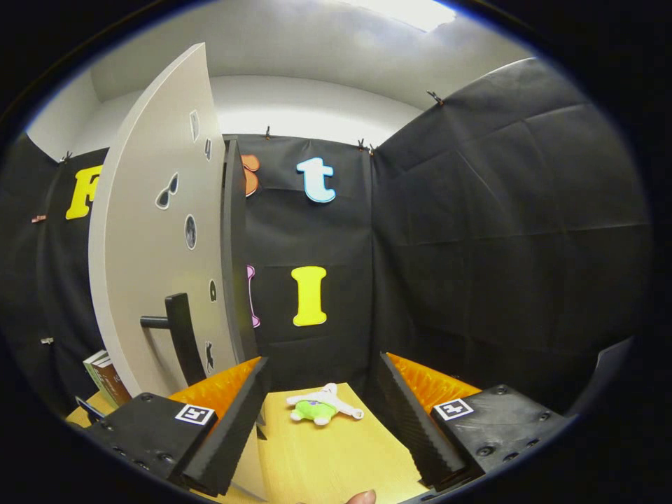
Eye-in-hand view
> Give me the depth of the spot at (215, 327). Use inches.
11.2 inches.
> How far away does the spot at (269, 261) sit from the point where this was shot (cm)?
92.4 centimeters.
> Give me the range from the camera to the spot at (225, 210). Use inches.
15.7 inches.
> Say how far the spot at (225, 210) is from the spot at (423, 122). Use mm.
856 millimeters.
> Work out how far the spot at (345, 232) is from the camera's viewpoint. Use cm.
108.6 centimeters.
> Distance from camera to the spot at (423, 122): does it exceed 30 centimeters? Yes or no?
Yes.
